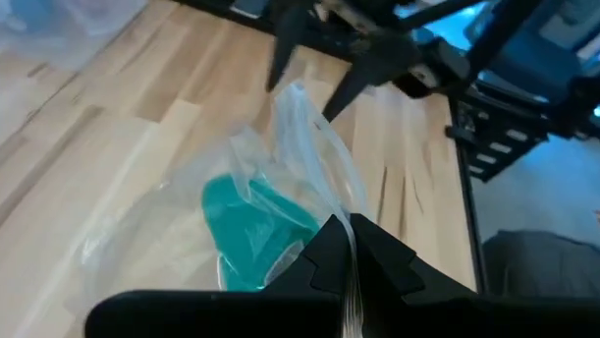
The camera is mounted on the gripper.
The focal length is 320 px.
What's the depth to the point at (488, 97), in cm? 64.0
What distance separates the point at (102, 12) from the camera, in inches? 18.7
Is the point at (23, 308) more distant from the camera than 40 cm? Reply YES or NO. NO.
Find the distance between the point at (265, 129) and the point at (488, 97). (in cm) 47.7
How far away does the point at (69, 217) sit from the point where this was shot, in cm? 33.2
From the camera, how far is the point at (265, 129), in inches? 18.4
